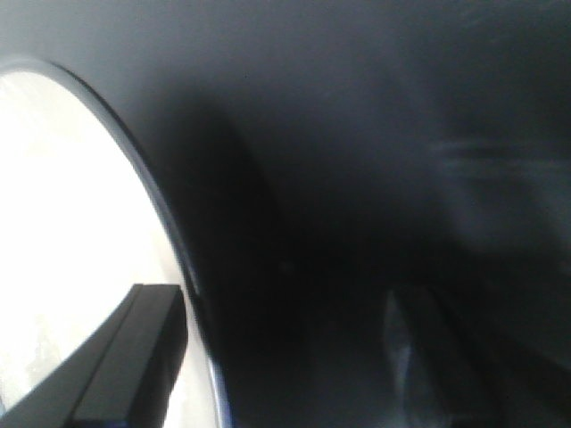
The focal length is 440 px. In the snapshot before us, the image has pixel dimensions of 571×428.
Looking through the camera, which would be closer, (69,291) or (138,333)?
(138,333)

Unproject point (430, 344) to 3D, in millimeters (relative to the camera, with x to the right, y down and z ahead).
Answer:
(28, 28, 87)

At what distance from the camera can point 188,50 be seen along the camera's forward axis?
166 mm

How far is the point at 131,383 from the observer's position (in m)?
0.071

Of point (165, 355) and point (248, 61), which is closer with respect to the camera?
point (165, 355)

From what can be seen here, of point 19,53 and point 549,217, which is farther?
point 19,53

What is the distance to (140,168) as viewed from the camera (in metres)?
0.113

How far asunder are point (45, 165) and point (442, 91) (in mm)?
153

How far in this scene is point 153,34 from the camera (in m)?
0.175

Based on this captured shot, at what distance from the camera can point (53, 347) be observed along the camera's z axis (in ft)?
0.700

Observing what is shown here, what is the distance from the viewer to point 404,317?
9.6 centimetres

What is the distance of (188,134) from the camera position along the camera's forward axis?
0.168 metres

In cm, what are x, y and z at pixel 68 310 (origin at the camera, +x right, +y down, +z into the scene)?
(-10.1, 5.2, 20.8)

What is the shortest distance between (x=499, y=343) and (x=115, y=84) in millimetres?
174

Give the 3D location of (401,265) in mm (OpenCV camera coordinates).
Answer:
(34, 19, 129)

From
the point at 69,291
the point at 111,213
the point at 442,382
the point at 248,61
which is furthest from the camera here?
the point at 69,291

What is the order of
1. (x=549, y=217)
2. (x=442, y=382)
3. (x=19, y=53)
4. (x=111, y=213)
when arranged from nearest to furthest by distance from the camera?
1. (x=442, y=382)
2. (x=549, y=217)
3. (x=111, y=213)
4. (x=19, y=53)

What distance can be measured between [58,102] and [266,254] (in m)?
0.088

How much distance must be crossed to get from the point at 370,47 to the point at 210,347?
9.6 cm

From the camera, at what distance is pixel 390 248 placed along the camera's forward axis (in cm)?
13.0

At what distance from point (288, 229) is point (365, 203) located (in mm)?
28

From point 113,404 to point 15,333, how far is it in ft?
0.629

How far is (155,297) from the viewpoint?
0.322 feet
